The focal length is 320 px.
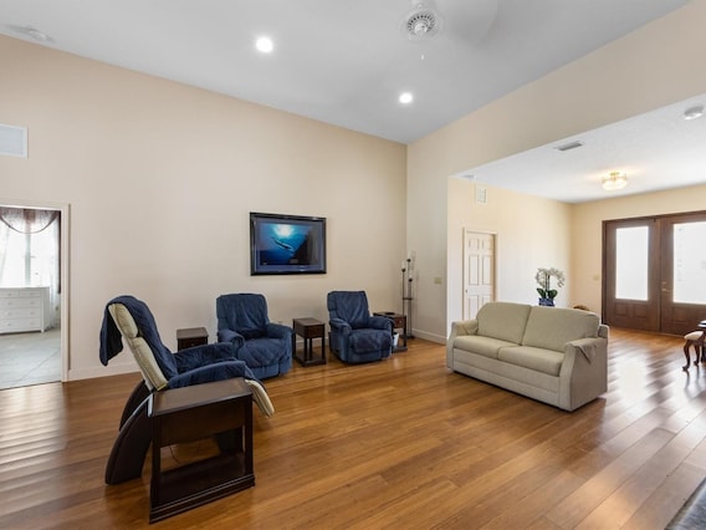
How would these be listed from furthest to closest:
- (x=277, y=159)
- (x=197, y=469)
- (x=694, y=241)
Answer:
1. (x=694, y=241)
2. (x=277, y=159)
3. (x=197, y=469)

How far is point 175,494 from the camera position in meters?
1.88

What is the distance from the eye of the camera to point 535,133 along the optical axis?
4236mm

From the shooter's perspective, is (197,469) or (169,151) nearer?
(197,469)

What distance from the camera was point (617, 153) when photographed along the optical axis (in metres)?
4.59

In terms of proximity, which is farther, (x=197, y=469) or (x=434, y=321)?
(x=434, y=321)

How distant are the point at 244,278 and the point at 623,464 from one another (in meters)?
4.46

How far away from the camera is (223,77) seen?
415cm

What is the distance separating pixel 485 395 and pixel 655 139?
387 cm

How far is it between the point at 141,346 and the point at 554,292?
4.87 meters

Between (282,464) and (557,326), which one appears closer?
(282,464)

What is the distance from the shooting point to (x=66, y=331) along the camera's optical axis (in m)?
3.74

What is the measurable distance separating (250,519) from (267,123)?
482 centimetres

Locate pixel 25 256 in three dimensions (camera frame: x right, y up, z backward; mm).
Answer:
(-6552, 163, -6310)

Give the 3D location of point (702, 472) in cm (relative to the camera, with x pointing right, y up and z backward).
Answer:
(229, -136, -215)

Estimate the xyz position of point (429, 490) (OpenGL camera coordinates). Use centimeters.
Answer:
(47, -140, -201)

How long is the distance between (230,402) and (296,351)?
301cm

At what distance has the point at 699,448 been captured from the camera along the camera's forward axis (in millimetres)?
2479

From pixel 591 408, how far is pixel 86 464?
14.0 ft

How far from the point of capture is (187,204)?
4352mm

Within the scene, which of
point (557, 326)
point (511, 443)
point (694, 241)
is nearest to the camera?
point (511, 443)

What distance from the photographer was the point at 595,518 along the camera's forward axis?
1814 mm

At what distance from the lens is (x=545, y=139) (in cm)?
413
